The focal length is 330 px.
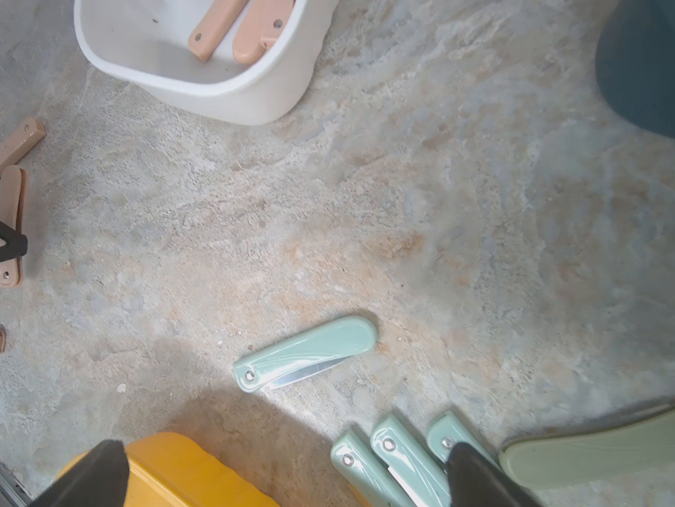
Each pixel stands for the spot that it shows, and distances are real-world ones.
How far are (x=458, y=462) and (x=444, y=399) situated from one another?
122 millimetres

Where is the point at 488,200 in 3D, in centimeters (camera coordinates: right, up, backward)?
(8.7, 2.9, -21.5)

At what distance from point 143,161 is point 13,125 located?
18.1cm

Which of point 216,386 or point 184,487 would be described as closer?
point 184,487

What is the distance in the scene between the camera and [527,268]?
20.8 cm

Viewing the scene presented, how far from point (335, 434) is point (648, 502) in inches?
6.19

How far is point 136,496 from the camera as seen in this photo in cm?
22.5

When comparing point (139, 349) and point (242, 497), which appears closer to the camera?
point (242, 497)

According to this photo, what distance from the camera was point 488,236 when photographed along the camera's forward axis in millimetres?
213

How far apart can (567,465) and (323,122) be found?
0.23 meters

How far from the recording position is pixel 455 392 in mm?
207

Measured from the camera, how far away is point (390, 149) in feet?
0.75

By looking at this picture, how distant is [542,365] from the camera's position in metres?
0.20

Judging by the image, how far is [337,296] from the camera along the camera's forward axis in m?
0.22

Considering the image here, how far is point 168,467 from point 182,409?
0.06 meters

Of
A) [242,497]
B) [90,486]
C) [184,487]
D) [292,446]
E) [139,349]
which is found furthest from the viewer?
[139,349]

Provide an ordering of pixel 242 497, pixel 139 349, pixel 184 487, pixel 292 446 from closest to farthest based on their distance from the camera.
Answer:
pixel 184 487 → pixel 242 497 → pixel 292 446 → pixel 139 349

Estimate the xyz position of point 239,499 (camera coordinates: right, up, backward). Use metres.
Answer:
(-0.059, -0.137, -0.187)

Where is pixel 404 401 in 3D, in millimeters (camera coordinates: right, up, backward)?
(39, -85, -210)

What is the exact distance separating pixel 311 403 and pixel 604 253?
0.18m

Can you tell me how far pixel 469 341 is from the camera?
0.21 metres

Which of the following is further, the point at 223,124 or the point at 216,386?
the point at 223,124

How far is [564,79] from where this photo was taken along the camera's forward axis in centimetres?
21.3
